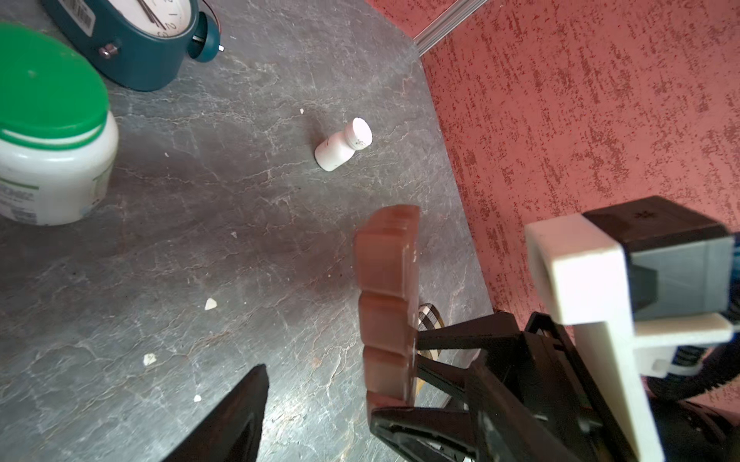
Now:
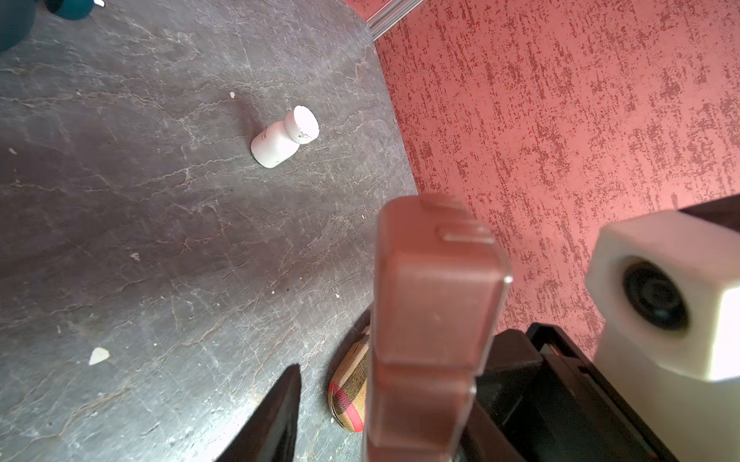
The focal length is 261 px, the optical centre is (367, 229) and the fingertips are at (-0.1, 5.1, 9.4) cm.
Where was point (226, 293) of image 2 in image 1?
[294, 270]
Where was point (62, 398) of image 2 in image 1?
[189, 329]
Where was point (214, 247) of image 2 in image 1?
[286, 233]
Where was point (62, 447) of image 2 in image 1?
[188, 364]
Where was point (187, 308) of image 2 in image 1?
[266, 278]
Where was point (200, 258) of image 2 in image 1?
[276, 241]
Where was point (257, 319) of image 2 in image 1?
[316, 296]
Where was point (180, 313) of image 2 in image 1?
[262, 282]
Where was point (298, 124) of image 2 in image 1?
[356, 134]
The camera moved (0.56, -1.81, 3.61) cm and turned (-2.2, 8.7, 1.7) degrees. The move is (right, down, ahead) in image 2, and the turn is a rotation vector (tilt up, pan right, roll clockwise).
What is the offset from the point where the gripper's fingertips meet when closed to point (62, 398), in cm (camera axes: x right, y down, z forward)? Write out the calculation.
In image 1: (189, 329)
Lens distortion: small
Without the rotation = (189, 329) rotated by (2.2, -8.7, -1.7) degrees = (131, 336)
Parallax in x = 131 - 62 = 69 px
Pixels from centre = 131 - 367 = -236 px
Depth = (focal length * move right - pixels from centre * move ahead) / parallax = (261 * 0.56 - (-236) * 3.61) / 69 = (146.16 - (-851.96)) / 69 = 998.12 / 69 = 14.5 cm
Right of the camera ~ -17.0 cm
Down from the camera ~ 8.8 cm
From the fingertips = (right, down, depth) - fingertips = (-17.0, 8.8, 14.5) - (-0.1, 5.1, 9.4) = (-16.9, 3.7, 5.1) cm
Is that point where the fingertips would close? no
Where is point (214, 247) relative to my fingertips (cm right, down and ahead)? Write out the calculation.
In image 1: (286, 233)
Lens distortion: small
Without the rotation = (286, 233) rotated by (2.2, -8.7, -1.7) degrees = (240, 226)
Parallax in x = 240 - 214 = 26 px
Pixels from centre = 240 - 367 = -127 px
Depth = (focal length * move right - pixels from centre * move ahead) / parallax = (261 * 0.56 - (-127) * 3.61) / 26 = (146.16 - (-458.47)) / 26 = 604.63 / 26 = 23.3 cm
Right of the camera = (x - centre x) * depth / focal length = (214 - 367) * 23.3 / 261 = -13.7 cm
Down from the camera = (y - centre y) * depth / focal length = (247 - 229) * 23.3 / 261 = 1.6 cm
From the fingertips = (right, down, depth) - fingertips = (-13.7, 1.6, 23.3) - (-0.1, 5.1, 9.4) = (-13.6, -3.5, 13.9) cm
Is that point where the fingertips would close? no
